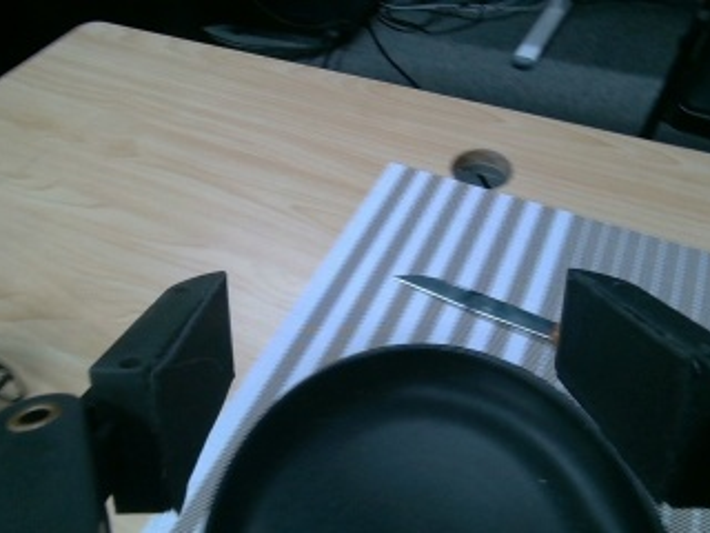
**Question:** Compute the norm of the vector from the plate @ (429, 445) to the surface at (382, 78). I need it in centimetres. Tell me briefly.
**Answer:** Close to 149.1 centimeters.

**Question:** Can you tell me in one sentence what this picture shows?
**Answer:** A black dish and a knife sit on a grey and white striped mat on a light wood-look table, with dark gripper fingers on either side.

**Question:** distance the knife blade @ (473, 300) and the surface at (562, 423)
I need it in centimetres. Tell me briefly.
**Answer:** About 9.7 centimeters apart.

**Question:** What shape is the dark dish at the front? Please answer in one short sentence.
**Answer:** The dark dish is round.

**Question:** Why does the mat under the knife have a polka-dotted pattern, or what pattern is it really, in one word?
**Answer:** Striped

